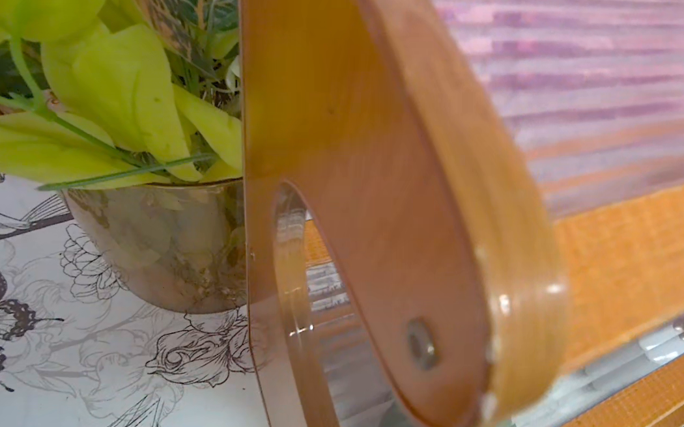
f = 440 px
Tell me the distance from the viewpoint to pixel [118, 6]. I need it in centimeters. 18 centimeters
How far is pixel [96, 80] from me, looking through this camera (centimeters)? 19 centimeters
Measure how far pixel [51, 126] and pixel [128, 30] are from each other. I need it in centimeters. 6 centimeters
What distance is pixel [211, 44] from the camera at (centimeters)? 23 centimeters
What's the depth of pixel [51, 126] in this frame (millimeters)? 202 millimeters
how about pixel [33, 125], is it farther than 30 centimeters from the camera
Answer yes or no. no
